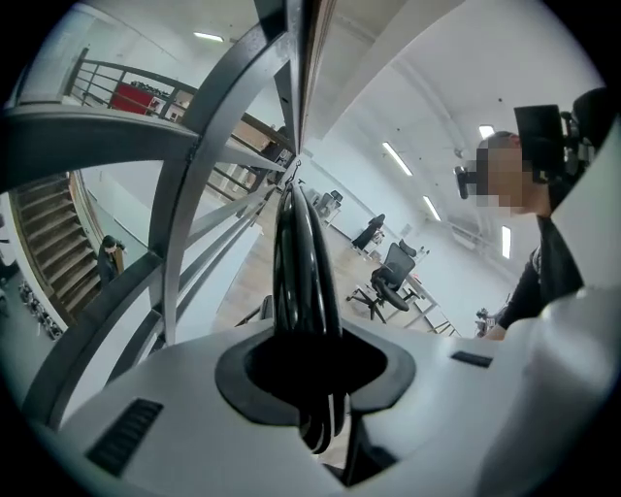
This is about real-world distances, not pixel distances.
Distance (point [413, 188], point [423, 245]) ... 229 cm
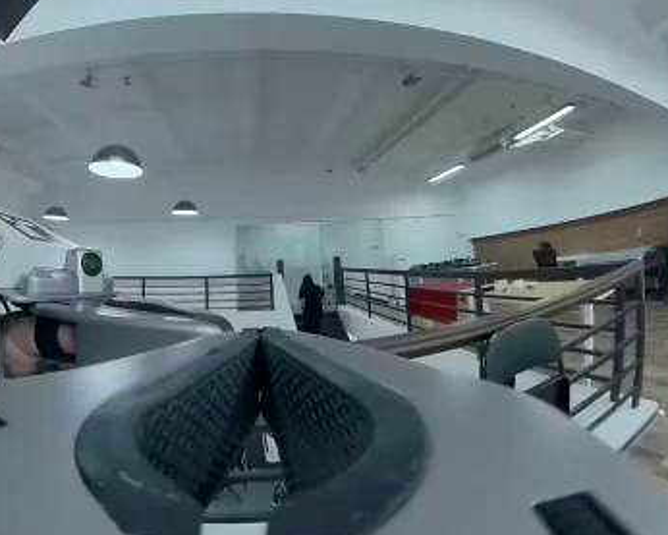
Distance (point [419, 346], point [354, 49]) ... 118 cm
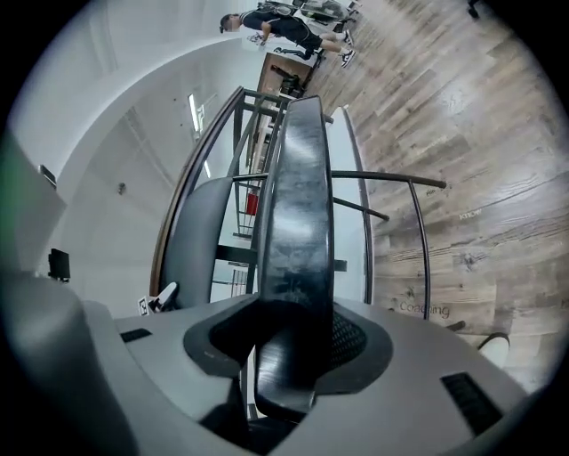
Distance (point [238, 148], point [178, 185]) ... 38 cm
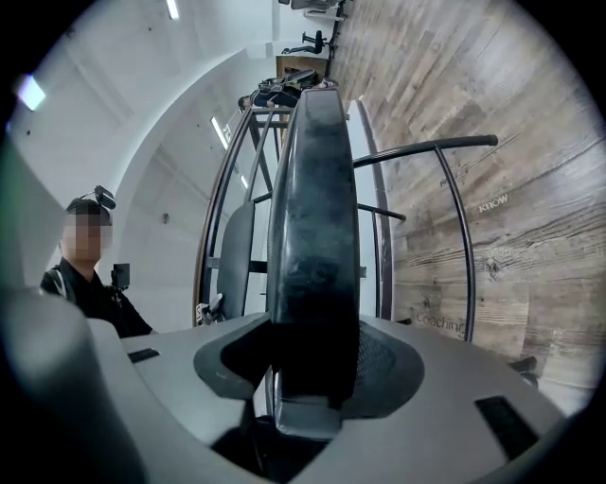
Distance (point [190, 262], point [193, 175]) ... 239 cm
